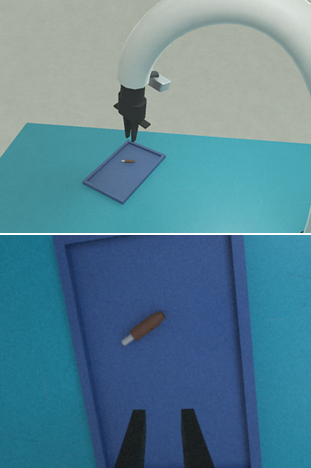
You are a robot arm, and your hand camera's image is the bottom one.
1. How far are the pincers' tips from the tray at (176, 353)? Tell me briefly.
Looks like 0.115m.
